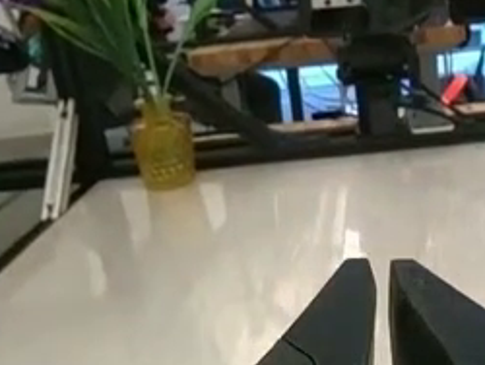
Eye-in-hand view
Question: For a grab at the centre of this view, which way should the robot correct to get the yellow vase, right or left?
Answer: Left.

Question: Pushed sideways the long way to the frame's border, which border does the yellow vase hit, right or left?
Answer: Right.

